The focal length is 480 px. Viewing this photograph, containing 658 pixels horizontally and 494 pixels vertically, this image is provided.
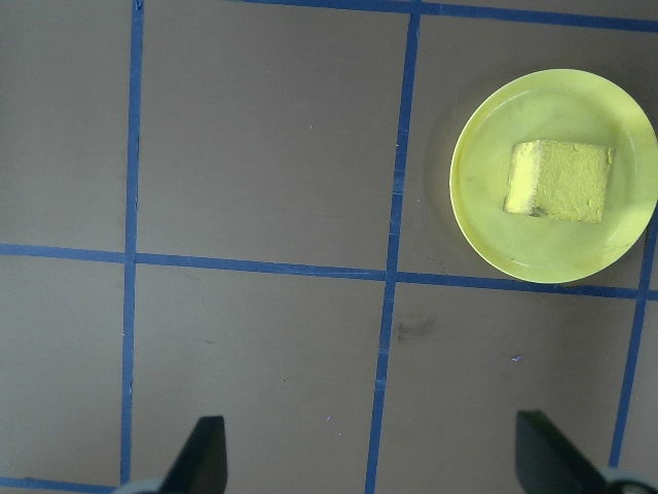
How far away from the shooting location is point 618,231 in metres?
0.428

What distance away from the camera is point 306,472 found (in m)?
0.472

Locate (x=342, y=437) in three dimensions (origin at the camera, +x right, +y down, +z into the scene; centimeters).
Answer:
(1.0, 18.8, 46.6)

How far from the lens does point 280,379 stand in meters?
0.459

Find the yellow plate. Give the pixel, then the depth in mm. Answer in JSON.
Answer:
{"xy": [483, 206], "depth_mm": 431}

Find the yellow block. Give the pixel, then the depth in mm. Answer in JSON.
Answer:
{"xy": [560, 180], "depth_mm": 369}

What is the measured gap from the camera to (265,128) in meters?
0.427

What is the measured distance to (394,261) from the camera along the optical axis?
442 mm

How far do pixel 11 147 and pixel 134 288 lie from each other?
0.550 ft

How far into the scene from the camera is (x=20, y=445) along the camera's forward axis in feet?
1.541

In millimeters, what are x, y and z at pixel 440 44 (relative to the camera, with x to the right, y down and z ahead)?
(94, -177, 416)

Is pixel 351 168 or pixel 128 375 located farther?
pixel 128 375

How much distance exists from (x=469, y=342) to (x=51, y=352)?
40.1 centimetres

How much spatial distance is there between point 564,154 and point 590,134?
81 millimetres

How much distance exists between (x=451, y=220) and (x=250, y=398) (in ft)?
0.842

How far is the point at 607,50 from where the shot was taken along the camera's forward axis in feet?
1.365

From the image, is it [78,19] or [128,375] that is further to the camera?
[128,375]

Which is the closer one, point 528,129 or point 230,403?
point 528,129

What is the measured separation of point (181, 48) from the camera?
0.418 m
